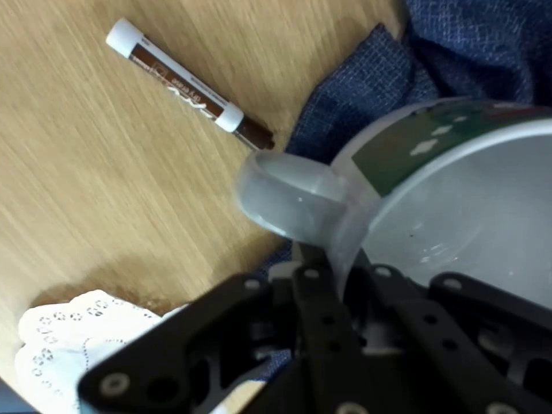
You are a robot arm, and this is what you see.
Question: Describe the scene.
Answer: A black gripper is at the handle of a large white cup with a green patterned band, above a wooden surface. A dark blue cloth lies beneath the cup, and a brown and white marker lies nearby. Part of a white lacy doily shows at the lower left.

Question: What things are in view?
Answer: Cup, marker, blue cloth, white doily, black gripper

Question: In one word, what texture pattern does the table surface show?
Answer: Woodgrain

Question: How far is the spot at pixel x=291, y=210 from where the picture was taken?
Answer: Approx. 15.3 cm.

